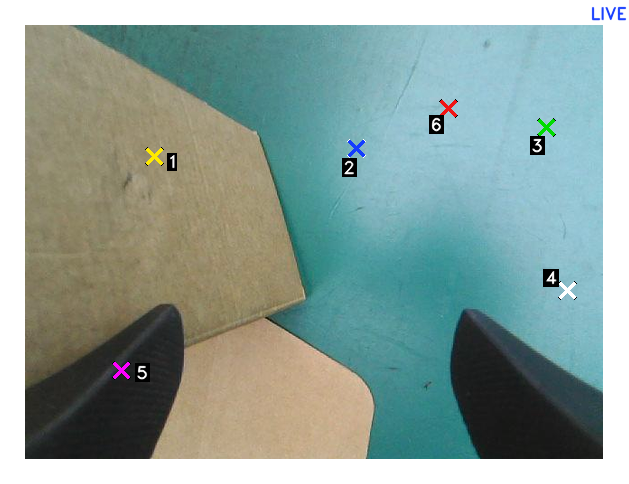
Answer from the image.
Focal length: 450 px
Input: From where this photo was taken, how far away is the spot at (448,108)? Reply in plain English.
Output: From the viewpoint of this photo, the spot at (448,108) is 23.5 centimeters away.
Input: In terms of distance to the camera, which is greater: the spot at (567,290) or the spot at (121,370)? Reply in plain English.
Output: Out of the spot at (567,290) and the spot at (121,370), the one further from the camera is the spot at (567,290).
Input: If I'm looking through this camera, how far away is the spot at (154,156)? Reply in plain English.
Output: The range from the camera to the spot at (154,156) is 15.6 centimeters.
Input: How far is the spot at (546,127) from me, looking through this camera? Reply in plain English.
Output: In this image, the depth of the spot at (546,127) is roughly 22.1 centimeters.
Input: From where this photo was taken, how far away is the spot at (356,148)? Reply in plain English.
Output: From the look of it, the spot at (356,148) is 24.9 centimeters from the camera.
